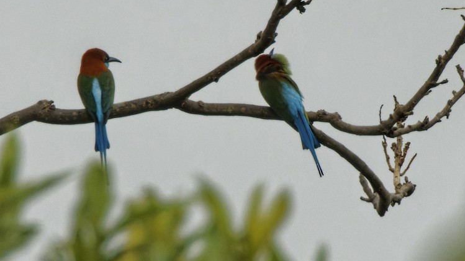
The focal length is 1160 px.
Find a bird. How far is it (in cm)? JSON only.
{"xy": [285, 98], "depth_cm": 195.3}
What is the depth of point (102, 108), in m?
1.902
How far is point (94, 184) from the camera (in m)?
0.882
